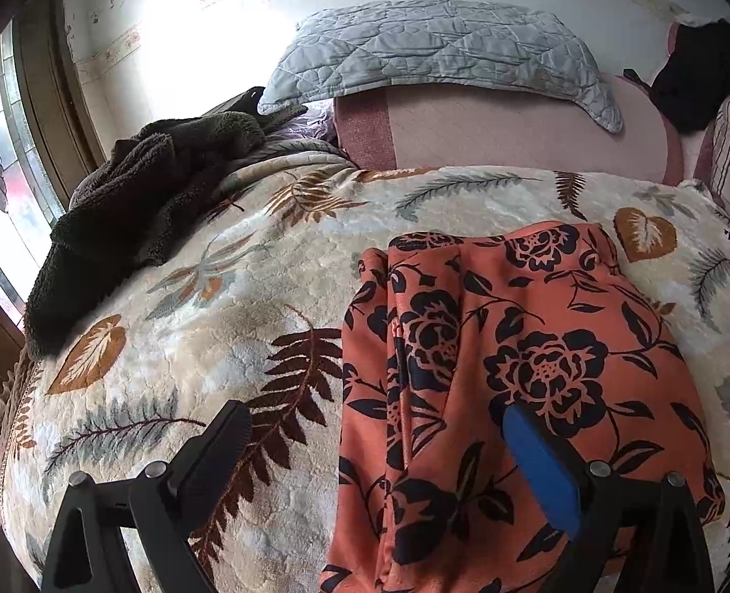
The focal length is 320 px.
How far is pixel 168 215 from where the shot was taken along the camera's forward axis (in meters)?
0.393

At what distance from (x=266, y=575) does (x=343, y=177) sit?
511 millimetres

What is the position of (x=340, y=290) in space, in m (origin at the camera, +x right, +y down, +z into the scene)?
(-0.022, -0.005, 0.290)

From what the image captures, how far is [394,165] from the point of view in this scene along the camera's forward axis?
535 mm

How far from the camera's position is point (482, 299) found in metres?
0.189

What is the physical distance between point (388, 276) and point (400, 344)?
0.281 ft

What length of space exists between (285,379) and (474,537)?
0.555 ft

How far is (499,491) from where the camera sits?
4.43 inches

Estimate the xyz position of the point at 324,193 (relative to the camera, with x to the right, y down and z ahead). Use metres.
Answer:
(-0.061, -0.153, 0.447)

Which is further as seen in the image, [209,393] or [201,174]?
[201,174]

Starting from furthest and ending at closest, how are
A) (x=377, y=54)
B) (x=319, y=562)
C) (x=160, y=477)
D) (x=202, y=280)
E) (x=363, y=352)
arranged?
(x=377, y=54)
(x=202, y=280)
(x=363, y=352)
(x=319, y=562)
(x=160, y=477)

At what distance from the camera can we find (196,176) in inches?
17.81

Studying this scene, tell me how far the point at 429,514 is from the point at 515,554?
1.99 inches

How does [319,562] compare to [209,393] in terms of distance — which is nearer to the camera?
[319,562]

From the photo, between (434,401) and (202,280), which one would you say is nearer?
(434,401)

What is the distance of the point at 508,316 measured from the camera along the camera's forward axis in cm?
17.5

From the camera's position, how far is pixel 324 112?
0.575m

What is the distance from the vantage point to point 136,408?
0.697 ft

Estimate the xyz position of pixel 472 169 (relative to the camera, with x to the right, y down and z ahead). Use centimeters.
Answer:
(17.7, -21.5, 47.3)

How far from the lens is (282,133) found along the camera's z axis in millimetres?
551

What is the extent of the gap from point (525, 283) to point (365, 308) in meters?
0.118

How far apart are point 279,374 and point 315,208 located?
0.852 ft

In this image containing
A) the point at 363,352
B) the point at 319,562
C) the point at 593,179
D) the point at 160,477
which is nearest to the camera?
the point at 160,477
